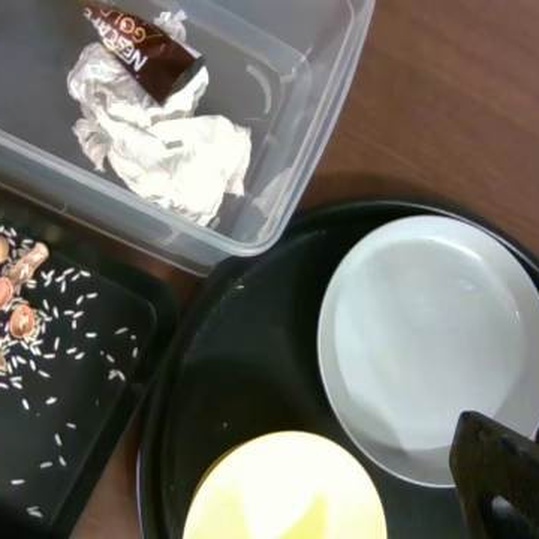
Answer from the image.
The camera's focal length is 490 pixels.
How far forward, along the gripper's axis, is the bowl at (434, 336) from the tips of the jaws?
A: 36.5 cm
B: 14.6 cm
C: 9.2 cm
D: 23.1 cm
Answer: D
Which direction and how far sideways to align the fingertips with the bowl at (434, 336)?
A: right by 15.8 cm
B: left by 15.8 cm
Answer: A
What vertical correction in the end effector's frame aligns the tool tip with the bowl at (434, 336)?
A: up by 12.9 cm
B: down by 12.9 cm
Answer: B
